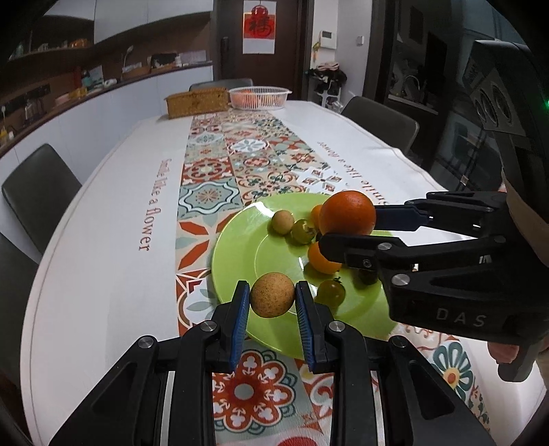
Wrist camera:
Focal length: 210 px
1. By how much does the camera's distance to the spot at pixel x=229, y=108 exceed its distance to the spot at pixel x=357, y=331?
700 millimetres
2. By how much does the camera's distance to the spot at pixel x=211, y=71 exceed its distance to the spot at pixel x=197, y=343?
1205 millimetres
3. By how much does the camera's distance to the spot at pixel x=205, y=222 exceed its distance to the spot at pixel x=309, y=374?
127 millimetres
